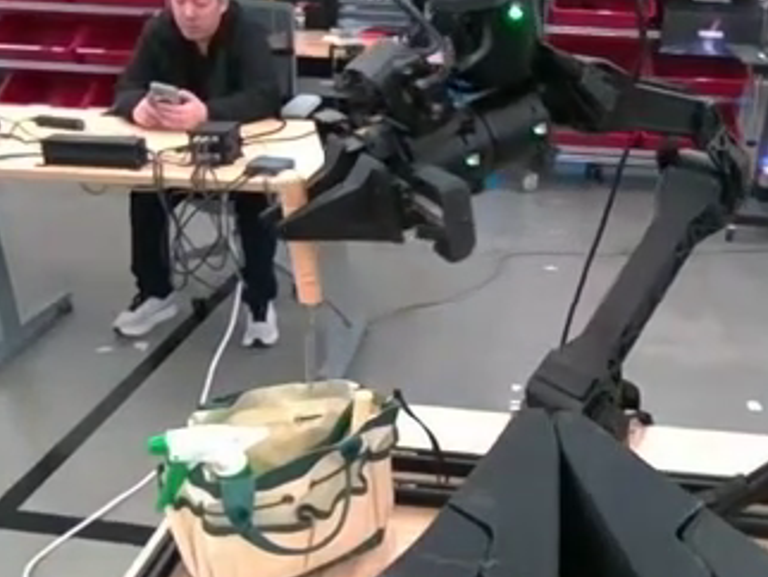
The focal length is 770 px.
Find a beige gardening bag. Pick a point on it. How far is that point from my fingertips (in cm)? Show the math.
Where the fingertips would meet: pixel (555, 454), depth ~ 11.0 cm
Beige gardening bag: pixel (268, 528), depth ~ 62.6 cm
Ahead = object depth - fingertip depth = 62.6 - 11.0 = 51.6 cm
Right of the fingertips ~ -18.5 cm
Down from the fingertips ~ 15.1 cm
Total distance = sqrt(ahead**2 + right**2 + down**2) = sqrt(51.6**2 + (-18.5)**2 + 15.1**2) = 56.9 cm
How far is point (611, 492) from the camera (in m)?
0.078
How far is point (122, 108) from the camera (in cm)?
251.2
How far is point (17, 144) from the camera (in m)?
2.202
